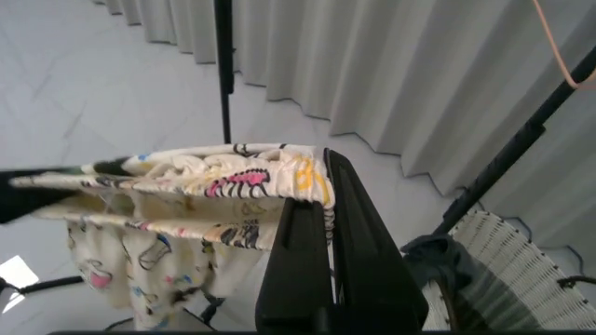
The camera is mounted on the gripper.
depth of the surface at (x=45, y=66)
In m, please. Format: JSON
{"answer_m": 1.60}
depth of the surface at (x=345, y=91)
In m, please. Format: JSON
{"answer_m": 1.37}
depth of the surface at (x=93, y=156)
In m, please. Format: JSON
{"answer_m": 1.24}
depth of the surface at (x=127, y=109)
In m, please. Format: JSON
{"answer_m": 1.46}
